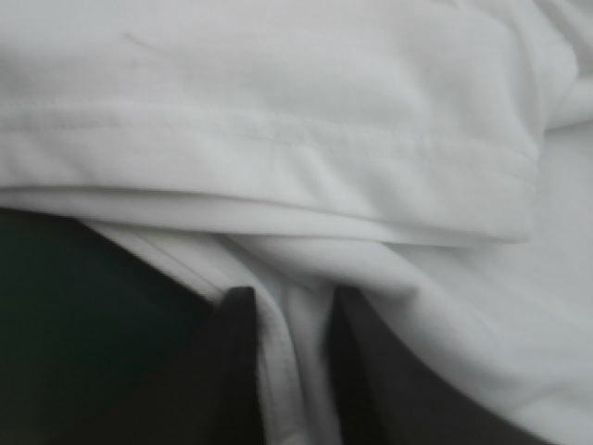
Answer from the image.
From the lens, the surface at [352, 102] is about 11.8 centimetres away.
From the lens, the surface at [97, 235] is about 11.5 centimetres away.
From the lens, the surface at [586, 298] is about 13.0 centimetres away.
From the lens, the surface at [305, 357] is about 11.5 centimetres away.
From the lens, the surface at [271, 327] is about 11.3 centimetres away.
